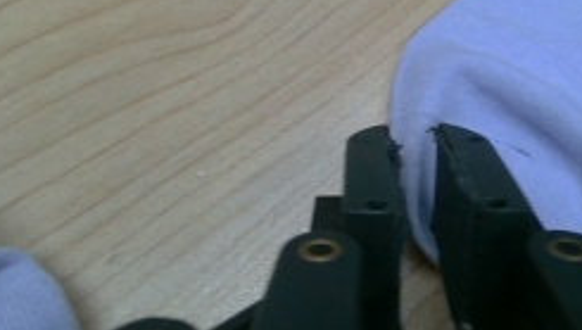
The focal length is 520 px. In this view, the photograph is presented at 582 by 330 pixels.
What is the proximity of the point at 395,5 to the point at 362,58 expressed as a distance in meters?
0.020

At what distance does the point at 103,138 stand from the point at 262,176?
3.7cm

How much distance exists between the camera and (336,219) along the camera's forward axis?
82 millimetres

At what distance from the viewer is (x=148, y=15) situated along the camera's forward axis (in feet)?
0.446

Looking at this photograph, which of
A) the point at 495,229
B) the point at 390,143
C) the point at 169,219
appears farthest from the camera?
the point at 169,219

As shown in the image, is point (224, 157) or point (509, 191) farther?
point (224, 157)

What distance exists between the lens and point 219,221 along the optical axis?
0.373ft

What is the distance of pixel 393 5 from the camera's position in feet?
0.442

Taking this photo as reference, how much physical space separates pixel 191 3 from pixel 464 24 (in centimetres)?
7.2

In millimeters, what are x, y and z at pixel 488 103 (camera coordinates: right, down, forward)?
(41, -13, 103)

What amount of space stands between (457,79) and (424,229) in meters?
0.033

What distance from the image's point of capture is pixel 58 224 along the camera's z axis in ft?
0.379

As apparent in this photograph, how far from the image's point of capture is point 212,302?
0.107 m

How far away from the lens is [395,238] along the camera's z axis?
2.96 inches

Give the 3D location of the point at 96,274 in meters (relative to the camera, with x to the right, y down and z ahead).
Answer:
(-0.039, 0.022, 0.111)

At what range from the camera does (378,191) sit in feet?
0.256

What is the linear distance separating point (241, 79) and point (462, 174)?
6.6 cm

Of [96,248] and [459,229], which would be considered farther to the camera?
[96,248]

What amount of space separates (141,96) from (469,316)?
8.9cm

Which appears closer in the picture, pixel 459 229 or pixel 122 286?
pixel 459 229

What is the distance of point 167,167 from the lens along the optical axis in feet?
0.392

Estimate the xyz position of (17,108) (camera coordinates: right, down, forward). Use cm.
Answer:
(-6.2, -1.3, 12.7)

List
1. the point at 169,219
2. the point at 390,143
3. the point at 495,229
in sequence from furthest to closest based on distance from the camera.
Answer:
1. the point at 169,219
2. the point at 390,143
3. the point at 495,229
